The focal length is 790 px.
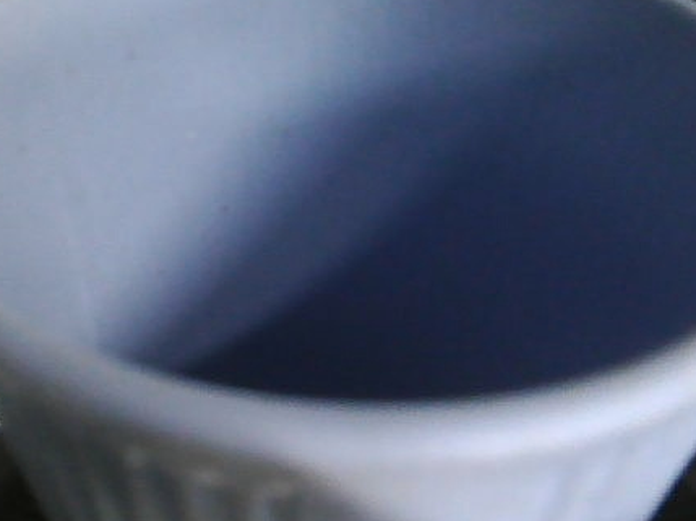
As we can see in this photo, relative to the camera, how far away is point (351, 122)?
12.3cm

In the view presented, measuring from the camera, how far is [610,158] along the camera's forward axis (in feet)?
0.341

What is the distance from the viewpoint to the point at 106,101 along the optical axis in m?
0.102

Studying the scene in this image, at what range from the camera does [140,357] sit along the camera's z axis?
0.122 metres

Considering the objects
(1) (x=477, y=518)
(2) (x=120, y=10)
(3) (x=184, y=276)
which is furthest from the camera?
(3) (x=184, y=276)

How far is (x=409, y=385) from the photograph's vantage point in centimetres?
14.1

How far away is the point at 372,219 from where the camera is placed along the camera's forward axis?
0.432ft

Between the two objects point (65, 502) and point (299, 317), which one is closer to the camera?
point (65, 502)

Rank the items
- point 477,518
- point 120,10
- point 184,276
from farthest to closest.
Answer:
1. point 184,276
2. point 120,10
3. point 477,518

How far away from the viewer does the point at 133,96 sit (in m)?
0.105

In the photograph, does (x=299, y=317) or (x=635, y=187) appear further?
(x=299, y=317)

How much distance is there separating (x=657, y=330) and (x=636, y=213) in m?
0.015

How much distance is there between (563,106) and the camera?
10.8 centimetres

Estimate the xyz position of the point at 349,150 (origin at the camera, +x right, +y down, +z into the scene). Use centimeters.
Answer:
(0.0, -1.8, 12.5)

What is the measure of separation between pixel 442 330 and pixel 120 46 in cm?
6.9

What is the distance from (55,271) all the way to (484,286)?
0.211 feet

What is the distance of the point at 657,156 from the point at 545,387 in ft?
0.138

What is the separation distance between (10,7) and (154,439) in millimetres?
60

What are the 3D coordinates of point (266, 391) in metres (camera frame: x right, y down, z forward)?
(-0.014, 0.023, 0.143)

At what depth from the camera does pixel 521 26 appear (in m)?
0.109

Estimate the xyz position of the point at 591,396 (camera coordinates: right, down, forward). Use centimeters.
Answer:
(1.6, 0.9, 5.4)

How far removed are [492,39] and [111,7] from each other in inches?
2.05
